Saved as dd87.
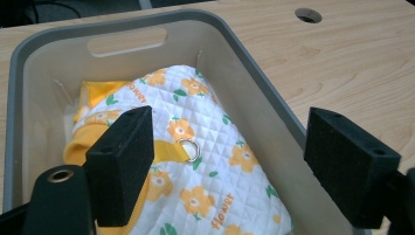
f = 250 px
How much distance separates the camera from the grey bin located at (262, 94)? About 222 millimetres from the camera.
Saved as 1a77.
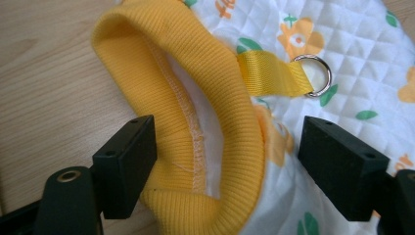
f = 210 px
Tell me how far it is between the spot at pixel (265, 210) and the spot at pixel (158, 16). Estimated: 85 millimetres.
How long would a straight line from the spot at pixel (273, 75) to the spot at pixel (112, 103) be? Around 88 millimetres.
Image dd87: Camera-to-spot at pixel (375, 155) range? Its depth is about 66 millimetres.
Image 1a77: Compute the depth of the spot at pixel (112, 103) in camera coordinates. Roughly 120 millimetres from the viewpoint.
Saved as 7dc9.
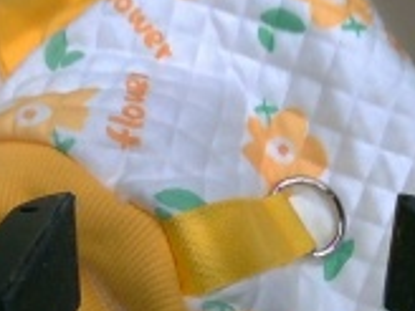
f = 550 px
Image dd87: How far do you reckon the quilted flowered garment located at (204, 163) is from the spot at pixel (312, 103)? It's about 176 millimetres.
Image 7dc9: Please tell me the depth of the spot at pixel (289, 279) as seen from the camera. Close to 146 millimetres.
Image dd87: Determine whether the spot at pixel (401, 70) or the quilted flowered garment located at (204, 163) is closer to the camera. It looks like the quilted flowered garment located at (204, 163) is nearer.
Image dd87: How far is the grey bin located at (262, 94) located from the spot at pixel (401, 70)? About 298 millimetres, straight-line.
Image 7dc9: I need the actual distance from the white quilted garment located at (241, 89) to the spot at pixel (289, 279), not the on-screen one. Roughly 61 millimetres in a straight line.
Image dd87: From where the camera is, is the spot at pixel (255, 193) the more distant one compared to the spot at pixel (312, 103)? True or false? False
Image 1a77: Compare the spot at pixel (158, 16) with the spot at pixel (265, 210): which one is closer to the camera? Should be the spot at pixel (265, 210).
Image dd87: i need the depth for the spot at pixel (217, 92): Roughly 307 millimetres from the viewpoint.
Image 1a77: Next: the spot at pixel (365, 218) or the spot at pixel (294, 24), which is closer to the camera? The spot at pixel (365, 218) is closer to the camera.
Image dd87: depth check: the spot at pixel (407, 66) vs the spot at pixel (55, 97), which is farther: The spot at pixel (407, 66).
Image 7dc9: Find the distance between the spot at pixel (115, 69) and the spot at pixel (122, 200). Somewhere around 47 millimetres.
